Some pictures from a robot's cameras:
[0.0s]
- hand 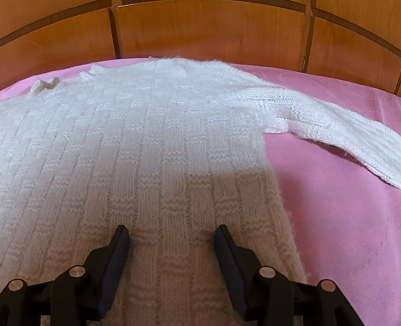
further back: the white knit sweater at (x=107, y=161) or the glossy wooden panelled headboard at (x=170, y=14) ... glossy wooden panelled headboard
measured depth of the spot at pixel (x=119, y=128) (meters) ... 0.178
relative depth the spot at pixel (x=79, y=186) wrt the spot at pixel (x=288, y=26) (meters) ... -0.224
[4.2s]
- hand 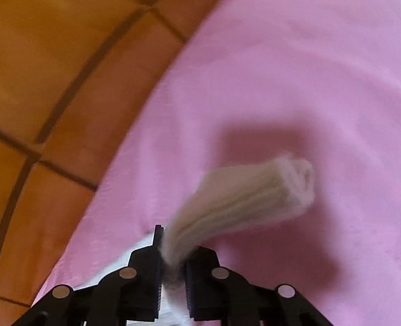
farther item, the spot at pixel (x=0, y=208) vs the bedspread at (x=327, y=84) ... spot at pixel (x=0, y=208)
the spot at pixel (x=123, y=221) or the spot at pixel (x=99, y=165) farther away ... spot at pixel (x=99, y=165)
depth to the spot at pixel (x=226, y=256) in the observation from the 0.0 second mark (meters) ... 0.087
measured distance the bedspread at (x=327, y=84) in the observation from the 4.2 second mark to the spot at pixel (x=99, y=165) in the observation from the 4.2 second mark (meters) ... 0.410
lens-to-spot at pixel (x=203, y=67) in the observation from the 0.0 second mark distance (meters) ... 0.263
